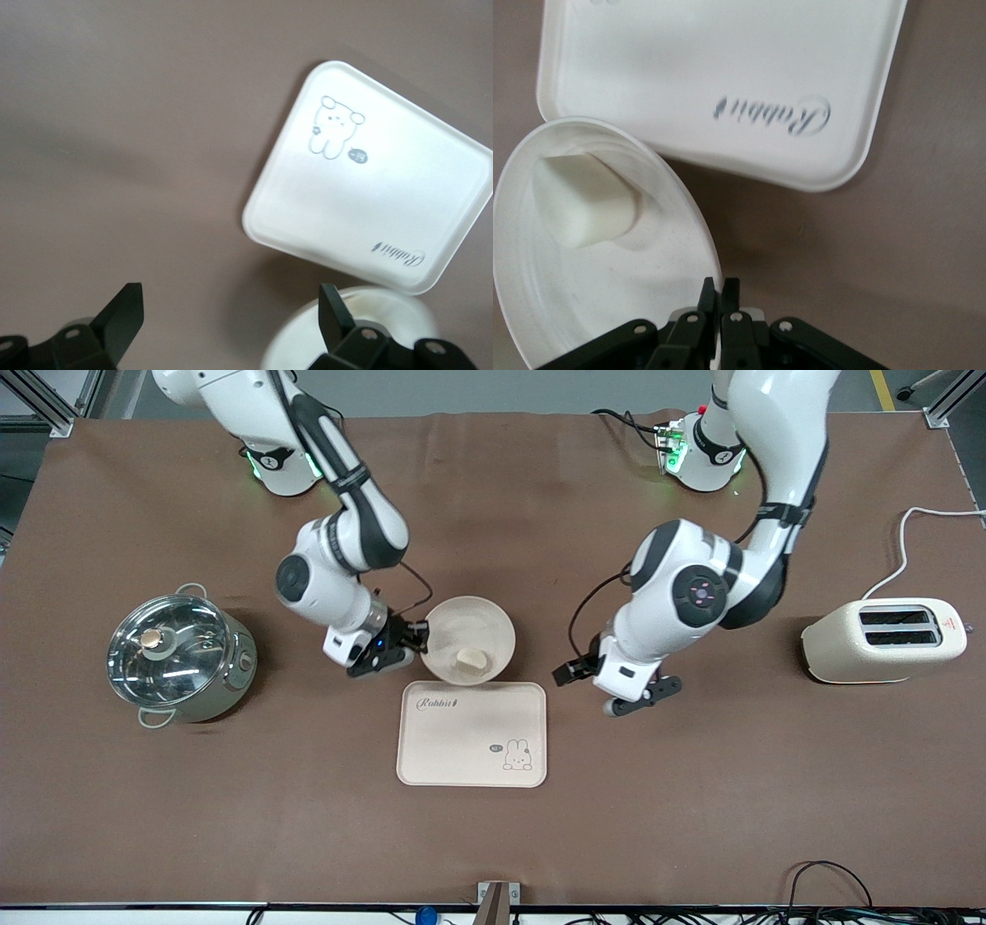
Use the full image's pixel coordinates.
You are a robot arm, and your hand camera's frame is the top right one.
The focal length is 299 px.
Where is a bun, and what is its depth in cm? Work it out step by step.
Position in the image: (585, 200)
Endpoints: (538, 209), (631, 185)
Size in pixels = √((631 − 538)² + (209 − 185)²) = 96 px
Real size ≈ 5.9 cm
Depth = focal length × real size ÷ size in pixels = 299 × 5.9 ÷ 96 = 18.4 cm
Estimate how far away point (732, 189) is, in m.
0.227
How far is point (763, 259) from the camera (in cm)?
22.2
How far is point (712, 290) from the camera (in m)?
0.145
